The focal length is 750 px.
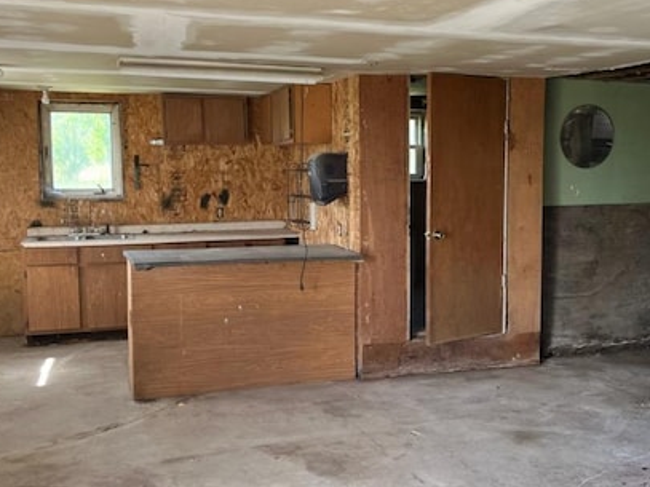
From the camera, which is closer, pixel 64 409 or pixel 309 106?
pixel 64 409

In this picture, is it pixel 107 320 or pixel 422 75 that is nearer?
pixel 422 75

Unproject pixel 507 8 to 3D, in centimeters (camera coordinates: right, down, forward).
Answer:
(67, -87, 271)

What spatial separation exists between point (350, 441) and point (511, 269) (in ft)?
6.30

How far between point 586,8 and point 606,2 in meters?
0.12

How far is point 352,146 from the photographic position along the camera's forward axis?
5.04 metres

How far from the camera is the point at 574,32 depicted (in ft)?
10.5

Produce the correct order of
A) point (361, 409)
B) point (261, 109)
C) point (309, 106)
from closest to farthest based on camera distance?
point (361, 409) → point (309, 106) → point (261, 109)

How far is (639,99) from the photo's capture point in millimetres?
5420

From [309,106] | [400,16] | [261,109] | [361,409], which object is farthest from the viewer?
[261,109]

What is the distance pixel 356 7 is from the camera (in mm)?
2738

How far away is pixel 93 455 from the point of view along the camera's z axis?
3825mm

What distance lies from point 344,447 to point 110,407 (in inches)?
60.0

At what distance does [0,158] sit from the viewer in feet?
21.3

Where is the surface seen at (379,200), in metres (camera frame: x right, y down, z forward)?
(0.36, -0.29, 4.95)

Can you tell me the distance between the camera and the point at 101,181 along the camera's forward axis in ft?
22.3

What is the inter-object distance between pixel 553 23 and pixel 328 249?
8.50 ft

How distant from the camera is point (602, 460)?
3576 millimetres

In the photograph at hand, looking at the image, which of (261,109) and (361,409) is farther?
(261,109)

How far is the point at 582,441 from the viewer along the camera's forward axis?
3.83 metres

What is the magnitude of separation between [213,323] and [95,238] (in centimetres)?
216

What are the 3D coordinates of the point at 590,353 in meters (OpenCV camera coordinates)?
(2.01, 0.84, 5.53)

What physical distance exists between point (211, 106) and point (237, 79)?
185 cm
